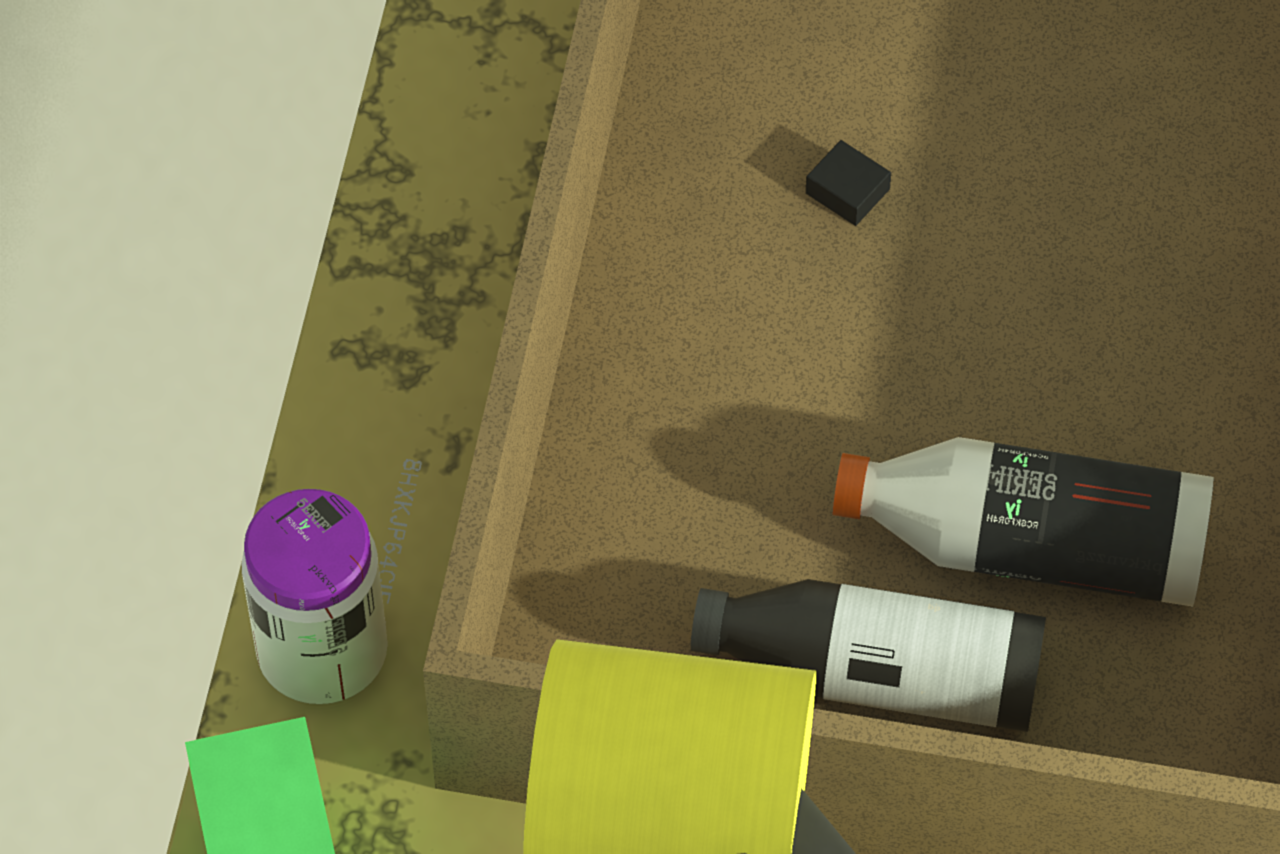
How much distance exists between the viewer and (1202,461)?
2.12 meters

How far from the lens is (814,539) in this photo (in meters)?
2.10

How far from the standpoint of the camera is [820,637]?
2.01 meters

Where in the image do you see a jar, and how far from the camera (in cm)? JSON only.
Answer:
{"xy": [314, 596], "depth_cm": 196.4}

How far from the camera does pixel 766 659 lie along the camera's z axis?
2.02 metres

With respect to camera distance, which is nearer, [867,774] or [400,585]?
[867,774]

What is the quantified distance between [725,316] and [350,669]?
0.906ft

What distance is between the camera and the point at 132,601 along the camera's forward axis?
283.7 cm

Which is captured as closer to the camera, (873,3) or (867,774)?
(867,774)

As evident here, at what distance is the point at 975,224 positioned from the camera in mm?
2186

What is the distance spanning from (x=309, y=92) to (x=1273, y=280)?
1038 millimetres

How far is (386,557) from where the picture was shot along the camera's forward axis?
2095 millimetres

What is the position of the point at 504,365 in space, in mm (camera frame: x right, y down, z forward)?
(-62, -28, 2009)

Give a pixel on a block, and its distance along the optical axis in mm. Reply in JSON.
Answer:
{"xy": [848, 182], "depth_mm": 2179}

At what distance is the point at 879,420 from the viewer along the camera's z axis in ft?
6.98

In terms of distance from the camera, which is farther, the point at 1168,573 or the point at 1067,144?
the point at 1067,144

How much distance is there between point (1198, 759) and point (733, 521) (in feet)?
0.82

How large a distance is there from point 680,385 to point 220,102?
97.0 cm

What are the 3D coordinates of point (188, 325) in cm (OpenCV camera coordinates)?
(-30.4, -6.8, 294.3)
